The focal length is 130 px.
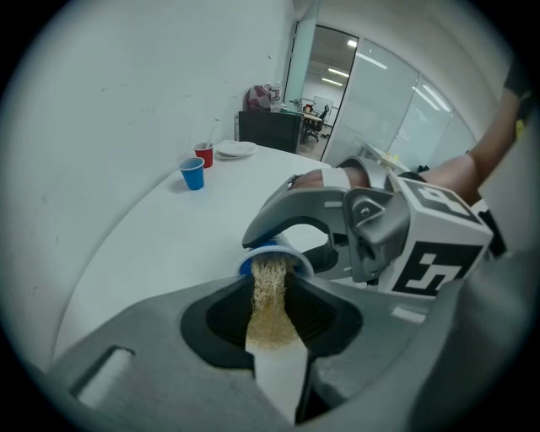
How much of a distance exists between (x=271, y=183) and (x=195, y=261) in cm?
30.9

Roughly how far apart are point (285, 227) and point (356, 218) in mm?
58

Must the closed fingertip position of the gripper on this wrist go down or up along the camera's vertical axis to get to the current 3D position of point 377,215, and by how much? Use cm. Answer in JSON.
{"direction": "up", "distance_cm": 5.2}

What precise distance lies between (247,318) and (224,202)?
0.946 feet

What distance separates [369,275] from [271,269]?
0.312 ft

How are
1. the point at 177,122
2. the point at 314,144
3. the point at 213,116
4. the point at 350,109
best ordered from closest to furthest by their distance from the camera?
the point at 177,122, the point at 213,116, the point at 350,109, the point at 314,144

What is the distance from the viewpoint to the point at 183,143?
396 mm

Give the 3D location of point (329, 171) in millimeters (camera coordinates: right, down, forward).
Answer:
(52, -37, 105)

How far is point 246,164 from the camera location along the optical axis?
0.477m

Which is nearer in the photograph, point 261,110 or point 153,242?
point 153,242

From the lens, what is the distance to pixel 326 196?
0.086 m

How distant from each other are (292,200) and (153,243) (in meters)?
0.310

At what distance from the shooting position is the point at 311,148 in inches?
127.20

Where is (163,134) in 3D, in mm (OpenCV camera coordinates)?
(-344, -252, 297)

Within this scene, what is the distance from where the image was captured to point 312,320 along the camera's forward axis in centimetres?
6.4

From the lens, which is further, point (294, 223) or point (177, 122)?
point (177, 122)

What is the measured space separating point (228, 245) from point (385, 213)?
25.3 cm

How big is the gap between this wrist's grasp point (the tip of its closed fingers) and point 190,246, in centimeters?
21.4

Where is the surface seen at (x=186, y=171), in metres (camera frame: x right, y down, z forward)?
(-0.218, -0.108, 0.288)

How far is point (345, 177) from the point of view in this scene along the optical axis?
94mm

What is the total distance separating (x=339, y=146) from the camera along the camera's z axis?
2.019m

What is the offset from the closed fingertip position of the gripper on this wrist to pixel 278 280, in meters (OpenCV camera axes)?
(-0.001, 0.004, -0.008)

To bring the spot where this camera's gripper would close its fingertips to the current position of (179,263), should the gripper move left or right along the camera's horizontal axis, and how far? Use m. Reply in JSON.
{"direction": "left", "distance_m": 0.185}

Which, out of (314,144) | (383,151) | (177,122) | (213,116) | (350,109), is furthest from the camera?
(314,144)

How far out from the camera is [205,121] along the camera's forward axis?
1.507 feet

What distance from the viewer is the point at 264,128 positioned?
2.291 feet

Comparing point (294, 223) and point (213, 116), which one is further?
point (213, 116)
